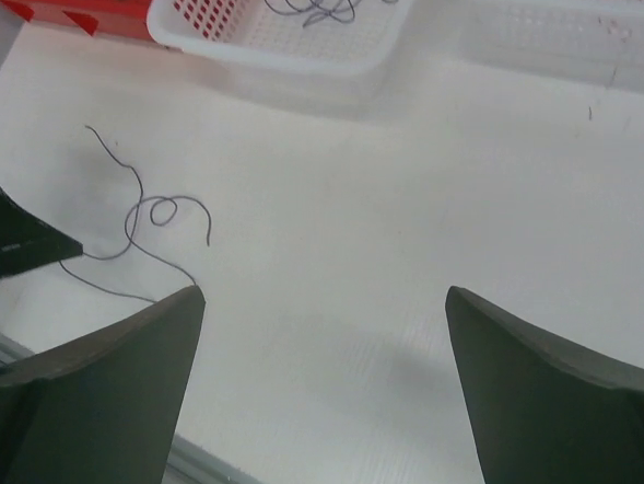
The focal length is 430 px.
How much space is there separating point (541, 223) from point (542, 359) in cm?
32.6

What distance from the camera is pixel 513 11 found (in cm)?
33.7

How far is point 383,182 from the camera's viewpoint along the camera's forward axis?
0.426 metres

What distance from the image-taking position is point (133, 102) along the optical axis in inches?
22.12

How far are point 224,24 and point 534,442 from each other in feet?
1.758

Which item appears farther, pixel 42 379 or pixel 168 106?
pixel 168 106

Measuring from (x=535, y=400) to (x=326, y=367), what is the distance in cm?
32.0

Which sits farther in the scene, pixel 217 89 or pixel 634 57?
pixel 217 89

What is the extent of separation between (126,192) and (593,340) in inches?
20.19

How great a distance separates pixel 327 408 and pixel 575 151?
0.322 meters

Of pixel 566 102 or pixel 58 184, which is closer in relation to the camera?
pixel 566 102

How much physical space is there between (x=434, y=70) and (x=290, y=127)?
16.4 cm

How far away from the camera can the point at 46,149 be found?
23.16 inches

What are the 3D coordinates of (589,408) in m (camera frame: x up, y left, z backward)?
(-0.027, -0.044, -0.069)

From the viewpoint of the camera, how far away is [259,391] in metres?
0.406

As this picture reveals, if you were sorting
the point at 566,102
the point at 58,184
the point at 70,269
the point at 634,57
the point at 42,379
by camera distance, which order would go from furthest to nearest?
the point at 58,184, the point at 70,269, the point at 566,102, the point at 634,57, the point at 42,379

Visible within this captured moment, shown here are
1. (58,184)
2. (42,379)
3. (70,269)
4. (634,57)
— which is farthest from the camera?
(58,184)

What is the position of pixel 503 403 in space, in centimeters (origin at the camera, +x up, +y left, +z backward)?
(-3.9, -4.4, -10.2)

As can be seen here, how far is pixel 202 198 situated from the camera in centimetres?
48.6

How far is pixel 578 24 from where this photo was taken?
1.091 ft

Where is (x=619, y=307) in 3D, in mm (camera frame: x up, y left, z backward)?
(-52, -239, -336)

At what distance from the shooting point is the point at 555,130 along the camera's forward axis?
15.33 inches

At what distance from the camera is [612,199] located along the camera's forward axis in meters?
0.359
